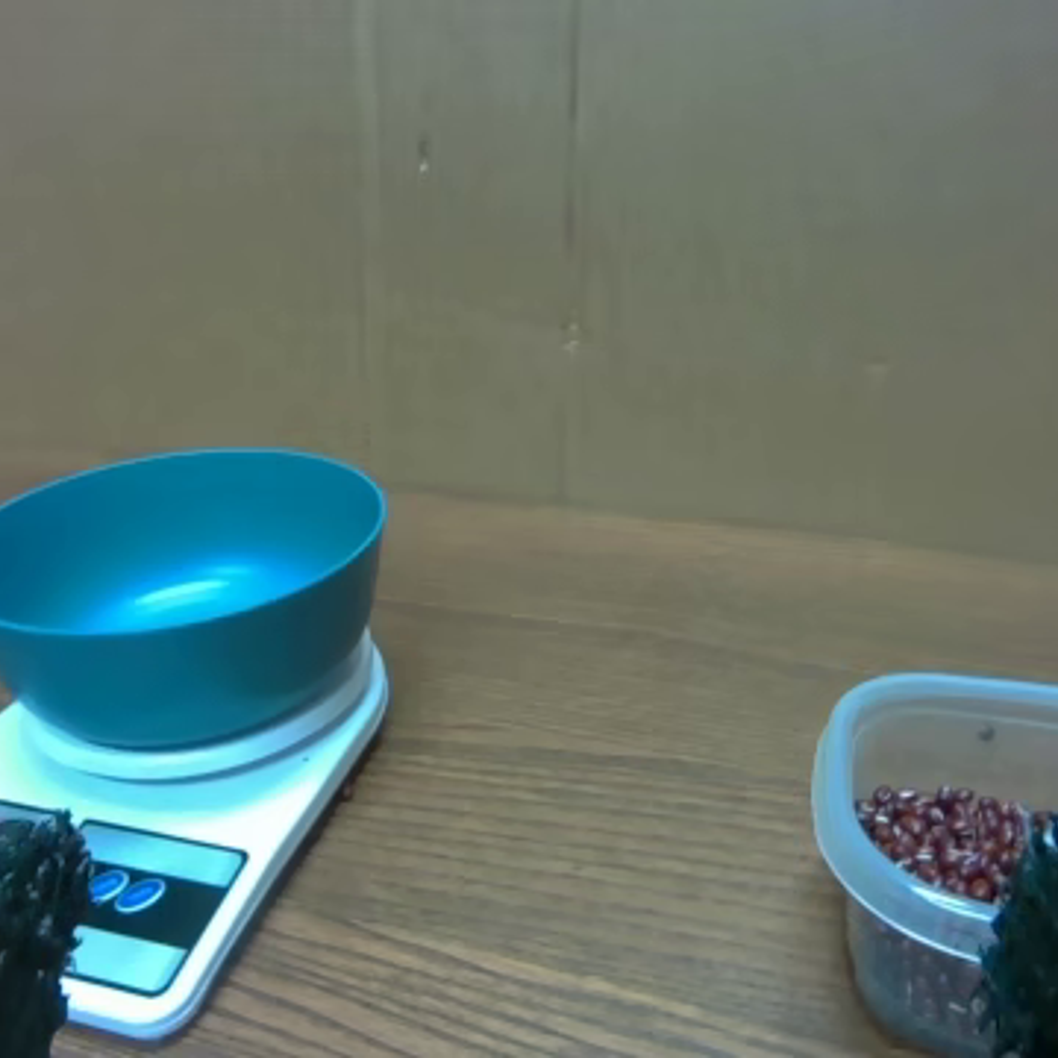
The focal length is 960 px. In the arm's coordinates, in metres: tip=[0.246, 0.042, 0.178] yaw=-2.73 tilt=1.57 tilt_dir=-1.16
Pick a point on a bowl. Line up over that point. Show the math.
Bowl: at (163, 589)
Where the gripper would land: below the image
Gap right in the image: about -0.182 m
Gap up in the image: about 0.321 m
Image right, in the arm's axes = (cos(yaw), sin(yaw)) = (cos(-2.73), sin(-2.73)) = (-0.916, -0.400)
Image up, in the arm's axes = (-sin(yaw), cos(yaw)) = (0.400, -0.916)
Move = gap right * image right + gap up * image up = -0.182 * (-0.916, -0.400) + 0.321 * (0.400, -0.916) = (0.295, -0.221) m
New position = tip + move = (0.246, 0.042) + (0.295, -0.221) = (0.541, -0.179) m
Length of the move = sqrt(0.295^2 + (-0.221)^2) = 0.369 m
Already lined up (within 0.02 m)? 0.369 >= 0.02, so no
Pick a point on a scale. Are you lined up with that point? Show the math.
Scale: at (207, 809)
Where the gripper would land: below the image
Gap right in the image: about -0.124 m
Gap up in the image: about 0.198 m
Image right, in the arm's axes = (cos(yaw), sin(yaw)) = (cos(-2.73), sin(-2.73)) = (-0.916, -0.400)
Image up, in the arm's axes = (-sin(yaw), cos(yaw)) = (0.400, -0.916)
Move = gap right * image right + gap up * image up = -0.124 * (-0.916, -0.400) + 0.198 * (0.400, -0.916) = (0.193, -0.132) m
New position = tip + move = (0.246, 0.042) + (0.193, -0.132) = (0.439, -0.090) m
Length of the move = sqrt(0.193^2 + (-0.132)^2) = 0.234 m
Lined up (within 0.02 m)? 0.234 >= 0.02, so no
